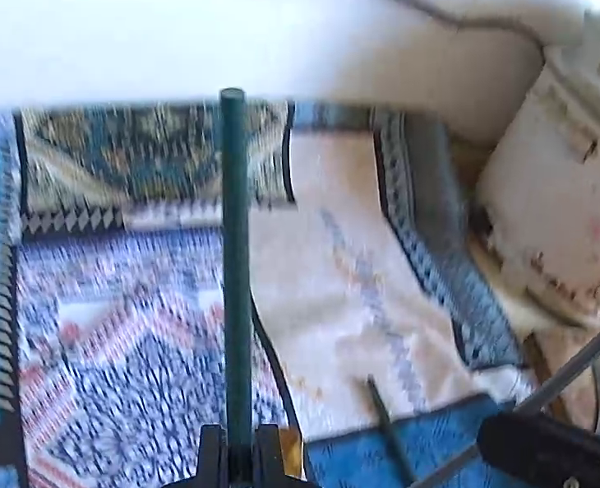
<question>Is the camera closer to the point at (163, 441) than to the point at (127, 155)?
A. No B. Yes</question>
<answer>B. Yes</answer>
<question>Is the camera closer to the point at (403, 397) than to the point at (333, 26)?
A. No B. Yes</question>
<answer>B. Yes</answer>
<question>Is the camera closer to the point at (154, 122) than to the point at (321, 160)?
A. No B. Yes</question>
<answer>B. Yes</answer>
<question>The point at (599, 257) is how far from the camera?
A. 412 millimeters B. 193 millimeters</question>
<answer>A. 412 millimeters</answer>
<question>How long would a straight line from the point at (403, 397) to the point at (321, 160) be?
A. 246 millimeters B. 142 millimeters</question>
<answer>A. 246 millimeters</answer>
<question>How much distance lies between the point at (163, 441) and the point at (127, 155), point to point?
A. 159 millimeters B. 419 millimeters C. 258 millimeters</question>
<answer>C. 258 millimeters</answer>
